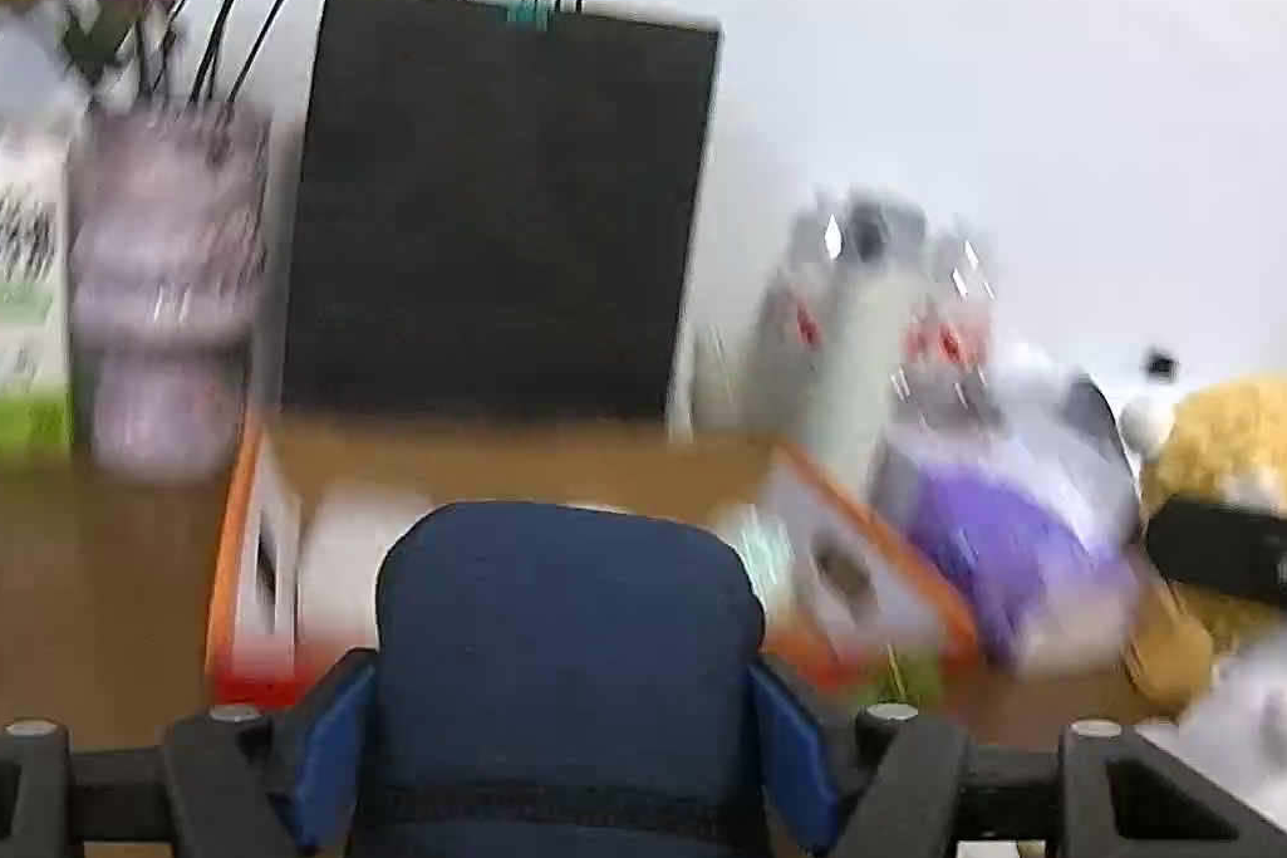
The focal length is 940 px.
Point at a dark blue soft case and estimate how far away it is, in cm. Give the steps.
Position in the image: (563, 682)
Edge pixels: (371, 716), (752, 718)
Size in the image = √((752 − 371)² + (718 − 716)²) = 381 px
Physical size ≈ 5.2 cm
Depth = focal length × physical size ÷ size in the image = 940 × 5.2 ÷ 381 = 12.8 cm
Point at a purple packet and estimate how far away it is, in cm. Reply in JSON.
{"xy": [1027, 542], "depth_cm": 50.6}
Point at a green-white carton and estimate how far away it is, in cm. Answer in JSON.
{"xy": [15, 305], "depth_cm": 53.5}
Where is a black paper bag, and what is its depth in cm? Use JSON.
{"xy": [501, 212], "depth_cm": 56.3}
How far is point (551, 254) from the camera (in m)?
0.576
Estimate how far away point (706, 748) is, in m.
0.120
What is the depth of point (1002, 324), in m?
0.772
